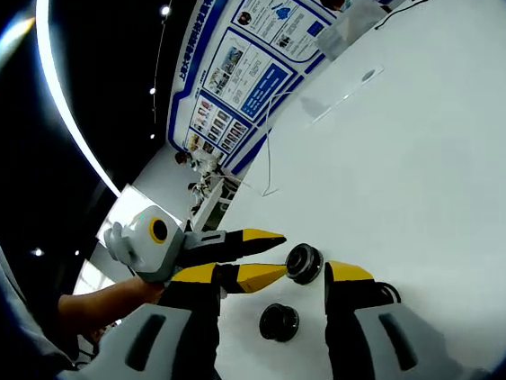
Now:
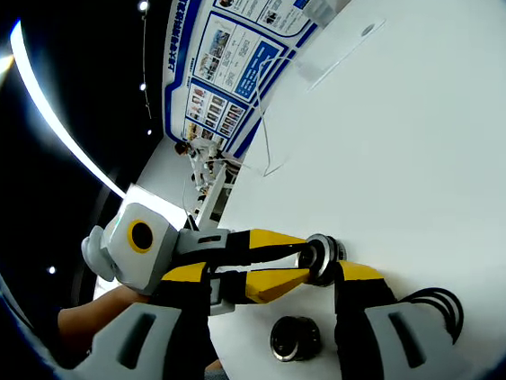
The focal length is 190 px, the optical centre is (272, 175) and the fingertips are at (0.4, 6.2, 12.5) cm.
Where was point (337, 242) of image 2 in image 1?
[318, 252]
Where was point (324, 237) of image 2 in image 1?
[309, 246]
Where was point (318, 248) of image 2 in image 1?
[303, 254]
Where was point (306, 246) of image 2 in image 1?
[294, 251]
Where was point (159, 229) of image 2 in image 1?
[172, 226]
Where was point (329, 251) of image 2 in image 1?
[310, 257]
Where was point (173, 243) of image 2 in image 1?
[181, 240]
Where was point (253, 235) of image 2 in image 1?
[245, 233]
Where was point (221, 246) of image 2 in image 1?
[221, 241]
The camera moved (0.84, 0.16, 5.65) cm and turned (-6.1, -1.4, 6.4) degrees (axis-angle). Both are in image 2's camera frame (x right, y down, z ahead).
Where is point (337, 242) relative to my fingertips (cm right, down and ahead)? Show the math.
Match in image 1: (318, 252)
Lens distortion: small
Without the rotation = (318, 252) rotated by (6.1, 1.4, -6.4) degrees = (328, 224)
Shift in y = 224 - 242 = -18 px
Pixels from centre = 224 - 175 = 49 px
Depth = (focal length · move down - pixels from centre · move ahead) / shift = (190 · 0.16 - 49 · 5.65) / (-18) = (30.4 - 276.85) / (-18) = -246.45 / (-18) = 13.7 cm
Right of the camera ≈ 5.1 cm
Down from the camera ≈ 5.3 cm
From the fingertips = (right, down, depth) - fingertips = (5.1, 5.3, 13.7) - (0.4, 6.2, 12.5) = (4.7, -0.9, 1.2) cm
Between the fingers? maybe
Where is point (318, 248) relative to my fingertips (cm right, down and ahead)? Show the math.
Match in image 1: (303, 254)
Lens distortion: small
Without the rotation = (303, 254) rotated by (6.1, 1.4, -6.4) degrees = (314, 228)
Shift in y = 228 - 248 = -20 px
Pixels from centre = 228 - 175 = 53 px
Depth = (focal length · move down - pixels from centre · move ahead) / shift = (190 · 0.16 - 53 · 5.65) / (-20) = (30.4 - 299.45) / (-20) = -269.05 / (-20) = 13.5 cm
Right of the camera ≈ 3.5 cm
Down from the camera ≈ 5.6 cm
From the fingertips = (right, down, depth) - fingertips = (3.5, 5.6, 13.5) - (0.4, 6.2, 12.5) = (3.1, -0.6, 1.0) cm
Between the fingers? maybe
